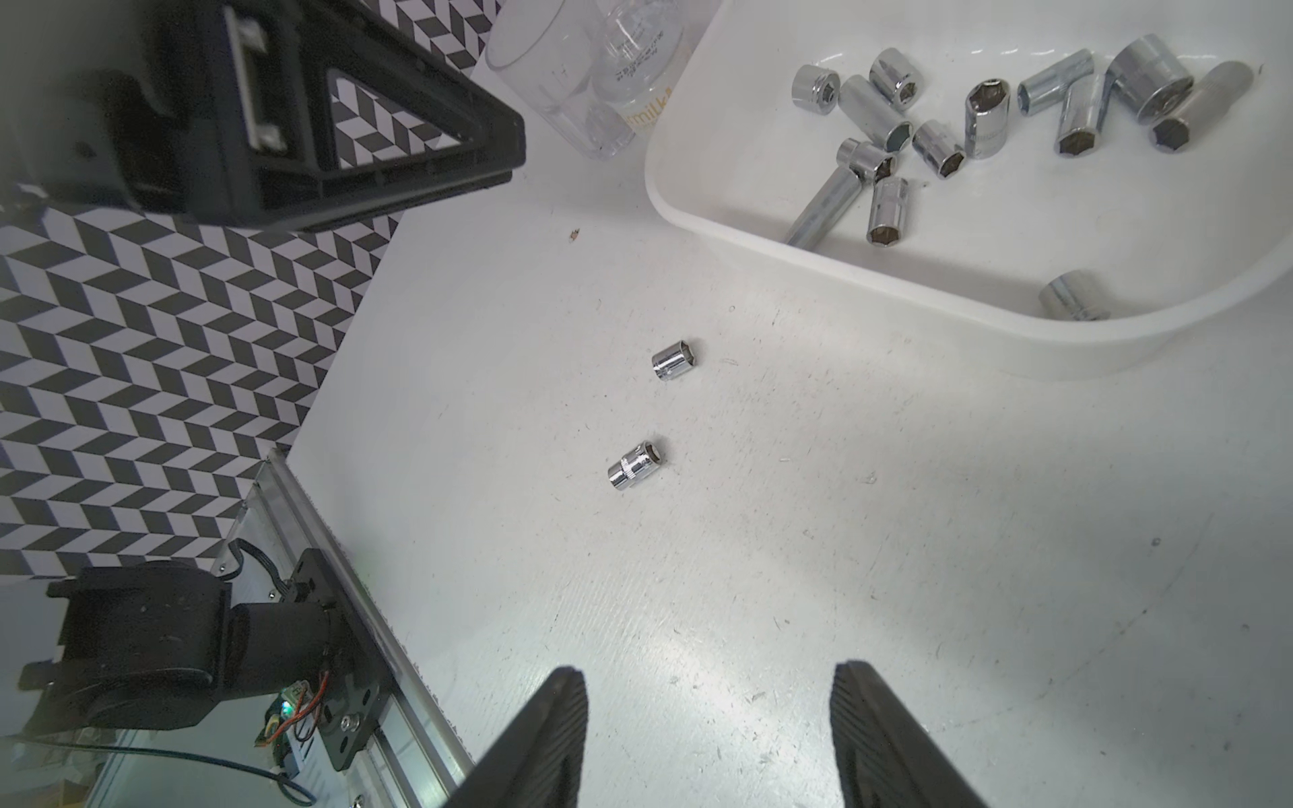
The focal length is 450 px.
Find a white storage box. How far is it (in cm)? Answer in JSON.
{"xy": [1174, 225], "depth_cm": 16.9}
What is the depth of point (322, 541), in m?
0.413
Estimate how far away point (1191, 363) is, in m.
0.158
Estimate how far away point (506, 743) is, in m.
0.070
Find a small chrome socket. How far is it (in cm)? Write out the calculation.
Position in the image: (896, 77)
Edges: (877, 57), (915, 99)
Span in pixels = √((915 - 877)² + (99 - 57)²) = 57 px
True span ≈ 2.9 cm
Depth = focal length · true span / span in pixels = 450 · 2.9 / 57 = 22.9 cm
